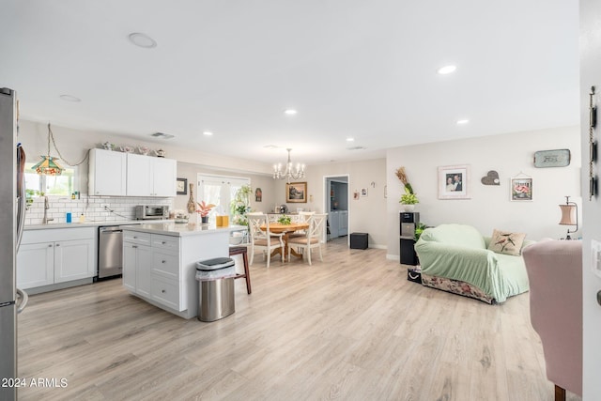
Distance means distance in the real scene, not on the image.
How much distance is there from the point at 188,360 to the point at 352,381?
48.6 inches

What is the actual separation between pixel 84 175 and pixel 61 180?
1.03ft

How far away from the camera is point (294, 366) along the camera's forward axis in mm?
2002

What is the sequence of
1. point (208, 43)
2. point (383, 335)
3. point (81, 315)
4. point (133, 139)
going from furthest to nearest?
point (133, 139), point (81, 315), point (383, 335), point (208, 43)

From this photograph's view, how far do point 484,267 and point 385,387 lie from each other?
2204 mm

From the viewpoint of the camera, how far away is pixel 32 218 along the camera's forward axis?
3959 millimetres

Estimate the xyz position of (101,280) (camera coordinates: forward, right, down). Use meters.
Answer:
(4.21, -3.10, 1.25)

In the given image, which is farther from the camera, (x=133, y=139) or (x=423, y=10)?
(x=133, y=139)

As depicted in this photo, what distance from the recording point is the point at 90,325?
8.67 ft

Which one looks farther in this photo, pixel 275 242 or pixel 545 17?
pixel 275 242

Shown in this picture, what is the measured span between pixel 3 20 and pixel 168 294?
247 centimetres

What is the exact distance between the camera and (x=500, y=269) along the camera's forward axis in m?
3.24

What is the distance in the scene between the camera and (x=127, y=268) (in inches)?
133

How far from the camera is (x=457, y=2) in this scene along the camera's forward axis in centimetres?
162

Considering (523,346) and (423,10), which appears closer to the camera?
(423,10)

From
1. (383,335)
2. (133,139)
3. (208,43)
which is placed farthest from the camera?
(133,139)

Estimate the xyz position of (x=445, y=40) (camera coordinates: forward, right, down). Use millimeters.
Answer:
(1999, 1076, -1184)

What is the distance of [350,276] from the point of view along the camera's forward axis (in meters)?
4.43

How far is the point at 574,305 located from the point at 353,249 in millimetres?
5631

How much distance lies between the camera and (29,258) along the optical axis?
3518 millimetres

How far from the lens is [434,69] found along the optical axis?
2.44 meters

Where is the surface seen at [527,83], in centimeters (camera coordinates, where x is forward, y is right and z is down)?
(271, 228, -118)

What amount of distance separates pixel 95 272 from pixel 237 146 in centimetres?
323
